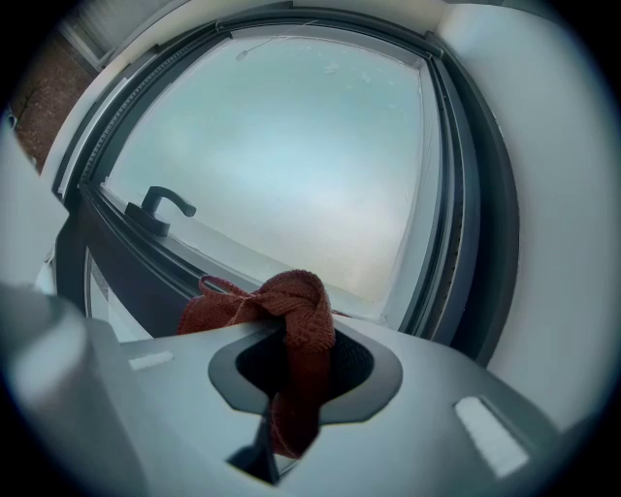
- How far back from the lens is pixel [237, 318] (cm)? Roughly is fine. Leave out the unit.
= 8
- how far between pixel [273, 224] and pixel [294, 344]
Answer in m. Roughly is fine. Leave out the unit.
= 0.14
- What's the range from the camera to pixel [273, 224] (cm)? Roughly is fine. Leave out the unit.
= 19
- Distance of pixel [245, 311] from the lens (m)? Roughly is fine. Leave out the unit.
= 0.08
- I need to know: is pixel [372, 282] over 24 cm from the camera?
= No
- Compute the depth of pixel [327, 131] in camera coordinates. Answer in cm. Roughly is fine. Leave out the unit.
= 20
